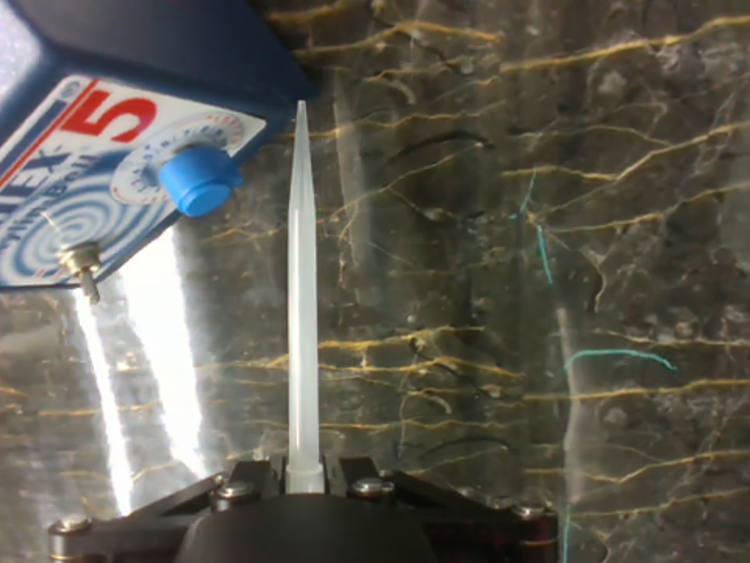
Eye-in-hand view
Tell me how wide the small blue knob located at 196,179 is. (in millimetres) ~25 mm
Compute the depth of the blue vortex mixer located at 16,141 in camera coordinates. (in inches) ~7.2 in
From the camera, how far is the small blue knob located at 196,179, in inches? ~8.9 in
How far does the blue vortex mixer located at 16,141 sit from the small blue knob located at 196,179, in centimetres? ~5.9 cm
